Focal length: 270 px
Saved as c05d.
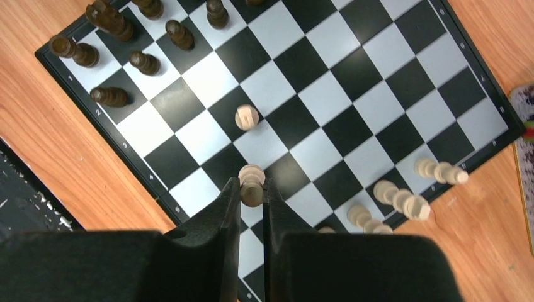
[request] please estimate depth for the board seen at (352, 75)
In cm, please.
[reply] 21.2 cm
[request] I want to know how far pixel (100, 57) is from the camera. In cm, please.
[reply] 20.1 cm
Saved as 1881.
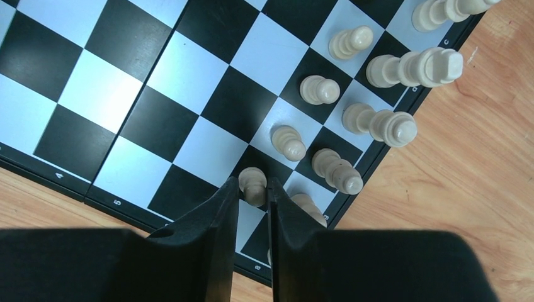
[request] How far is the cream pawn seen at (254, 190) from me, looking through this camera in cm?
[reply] 14.8 cm
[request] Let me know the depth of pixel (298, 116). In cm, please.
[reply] 15.5 cm
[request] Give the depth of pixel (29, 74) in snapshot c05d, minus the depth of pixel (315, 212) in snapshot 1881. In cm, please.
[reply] 7.1 cm
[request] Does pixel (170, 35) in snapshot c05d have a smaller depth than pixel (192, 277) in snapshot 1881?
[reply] no
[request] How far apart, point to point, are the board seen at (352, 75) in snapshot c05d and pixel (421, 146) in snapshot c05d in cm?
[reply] 8.2 cm
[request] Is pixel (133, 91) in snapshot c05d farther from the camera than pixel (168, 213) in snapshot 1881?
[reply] yes
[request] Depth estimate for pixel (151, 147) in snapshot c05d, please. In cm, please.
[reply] 21.0 cm
